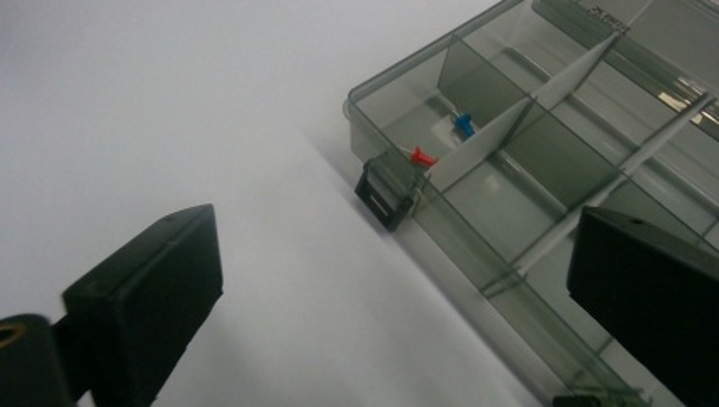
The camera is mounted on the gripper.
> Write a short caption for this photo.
Pushpins in a clear divided organizer
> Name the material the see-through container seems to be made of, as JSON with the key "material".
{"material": "plastic"}
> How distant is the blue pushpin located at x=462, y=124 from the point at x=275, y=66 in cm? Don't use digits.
Eleven centimetres.
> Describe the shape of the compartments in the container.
The compartments are rectangular.
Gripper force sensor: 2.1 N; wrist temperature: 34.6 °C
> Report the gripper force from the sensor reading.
The gripper force is 2.1 N.
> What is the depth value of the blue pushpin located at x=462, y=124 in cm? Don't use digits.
Nineteen centimetres.
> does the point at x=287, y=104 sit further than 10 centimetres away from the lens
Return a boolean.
True
